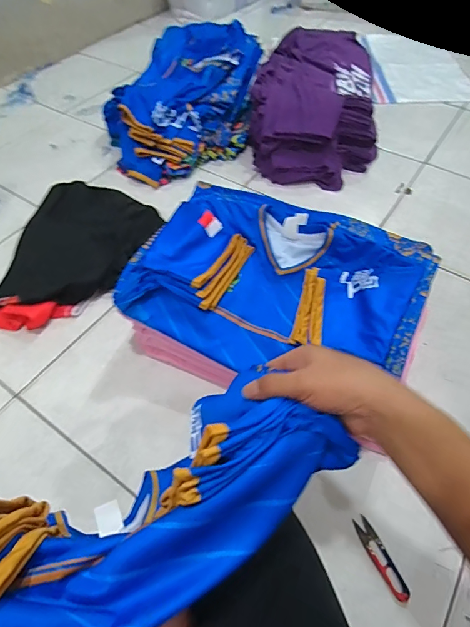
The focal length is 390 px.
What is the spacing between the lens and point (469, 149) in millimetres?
1286

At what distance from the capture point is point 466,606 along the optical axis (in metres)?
0.565

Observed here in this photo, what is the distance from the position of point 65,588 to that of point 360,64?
1689mm

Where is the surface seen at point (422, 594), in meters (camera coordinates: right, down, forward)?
(0.276, 0.413, 0.573)

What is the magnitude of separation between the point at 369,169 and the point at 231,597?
3.878ft

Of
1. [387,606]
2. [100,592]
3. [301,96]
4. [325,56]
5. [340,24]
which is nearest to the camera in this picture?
[100,592]

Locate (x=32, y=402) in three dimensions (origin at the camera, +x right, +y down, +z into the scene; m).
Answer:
(-0.396, 0.173, 0.760)

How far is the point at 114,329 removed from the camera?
0.851 meters

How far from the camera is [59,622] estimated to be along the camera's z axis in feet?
0.997

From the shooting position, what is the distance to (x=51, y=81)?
1.626 meters

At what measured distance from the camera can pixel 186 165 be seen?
3.854 ft

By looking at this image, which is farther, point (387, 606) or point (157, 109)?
point (157, 109)

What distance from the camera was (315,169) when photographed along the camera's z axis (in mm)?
1115

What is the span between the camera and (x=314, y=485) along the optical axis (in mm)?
658

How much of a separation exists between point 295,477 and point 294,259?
475mm

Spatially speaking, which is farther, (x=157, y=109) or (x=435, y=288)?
(x=157, y=109)

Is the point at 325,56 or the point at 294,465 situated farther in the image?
the point at 325,56

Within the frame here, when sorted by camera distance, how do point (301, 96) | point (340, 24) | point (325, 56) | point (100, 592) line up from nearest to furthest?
point (100, 592) < point (301, 96) < point (325, 56) < point (340, 24)

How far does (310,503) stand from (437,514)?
0.346 meters

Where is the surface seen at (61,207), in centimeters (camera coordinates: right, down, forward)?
(-47.0, -28.7, 105.6)

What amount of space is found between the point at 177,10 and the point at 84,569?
256.4 centimetres

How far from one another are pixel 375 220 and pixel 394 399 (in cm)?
84.2

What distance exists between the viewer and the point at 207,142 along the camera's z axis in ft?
3.986
